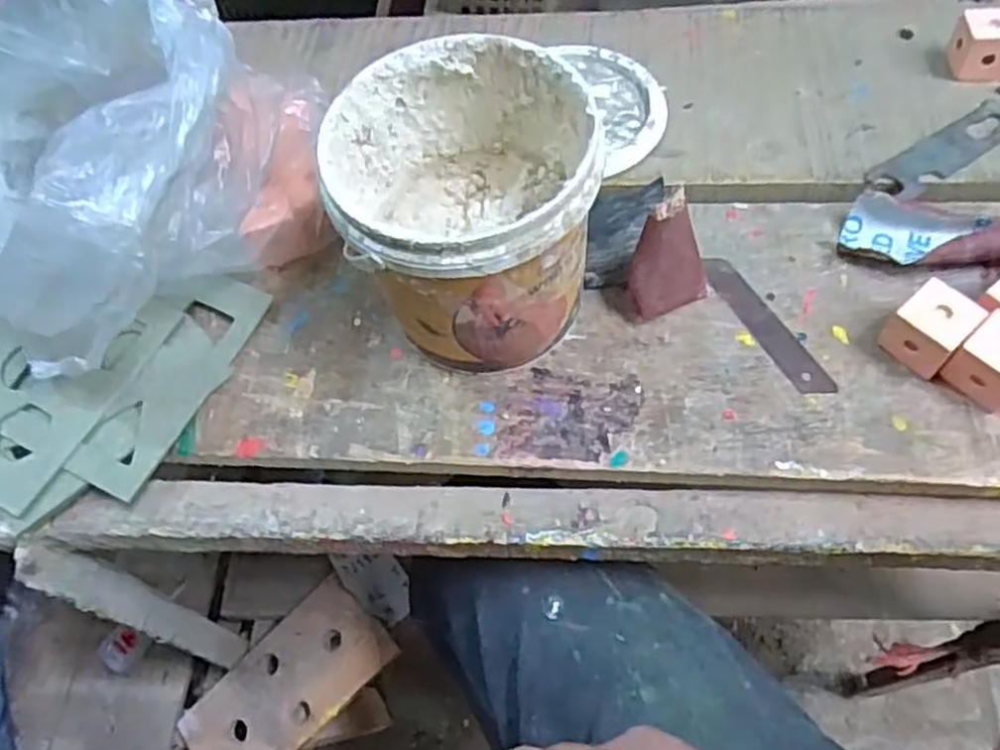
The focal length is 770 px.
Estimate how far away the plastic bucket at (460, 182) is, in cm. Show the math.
Edge pixels: (462, 33), (460, 370)
Actual span: about 17.0 cm
Apparent span = sqrt((462 - 460)^2 + (370 - 33)^2) = 337 px
Distance = focal length * actual span / apparent span = 770 * 17.0 / 337 = 38.8 cm
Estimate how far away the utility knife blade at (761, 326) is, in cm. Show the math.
Edge pixels: (705, 259), (823, 393)
Actual span: about 9.6 cm
Apparent span = sqrt((823 - 705)^2 + (393 - 259)^2) = 179 px
Distance = focal length * actual span / apparent span = 770 * 9.6 / 179 = 41.3 cm
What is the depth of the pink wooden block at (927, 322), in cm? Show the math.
Edge pixels: (961, 292), (899, 362)
Actual span: about 4.7 cm
Apparent span = sqrt((961 - 899)^2 + (362 - 292)^2) = 94 px
Distance = focal length * actual span / apparent span = 770 * 4.7 / 94 = 38.5 cm
